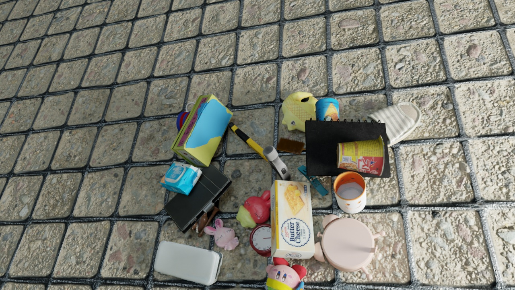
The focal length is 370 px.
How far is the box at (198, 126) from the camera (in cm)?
122.9
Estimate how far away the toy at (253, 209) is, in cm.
108.2
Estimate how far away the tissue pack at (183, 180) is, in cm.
118.2
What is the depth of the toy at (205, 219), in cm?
111.7
